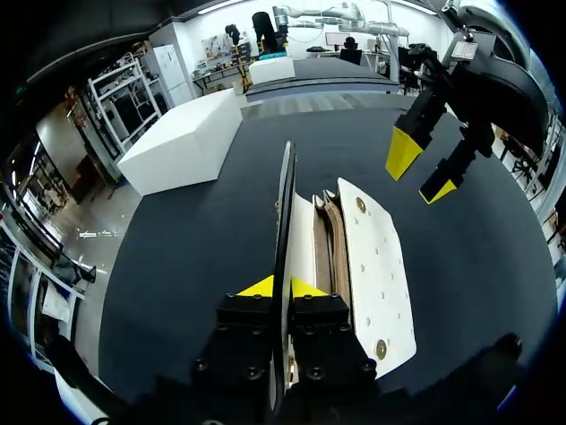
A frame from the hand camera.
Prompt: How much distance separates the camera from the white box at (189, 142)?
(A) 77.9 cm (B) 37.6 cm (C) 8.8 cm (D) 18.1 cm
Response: (B) 37.6 cm

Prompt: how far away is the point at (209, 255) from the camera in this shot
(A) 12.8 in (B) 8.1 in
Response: (A) 12.8 in

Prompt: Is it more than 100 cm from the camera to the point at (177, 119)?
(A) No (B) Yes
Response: (A) No

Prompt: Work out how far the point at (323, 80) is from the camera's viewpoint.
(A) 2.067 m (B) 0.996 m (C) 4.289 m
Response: (B) 0.996 m

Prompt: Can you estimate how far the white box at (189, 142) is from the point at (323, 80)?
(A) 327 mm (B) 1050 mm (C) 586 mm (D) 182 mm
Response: (B) 1050 mm

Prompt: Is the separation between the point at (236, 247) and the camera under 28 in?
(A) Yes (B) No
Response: (A) Yes

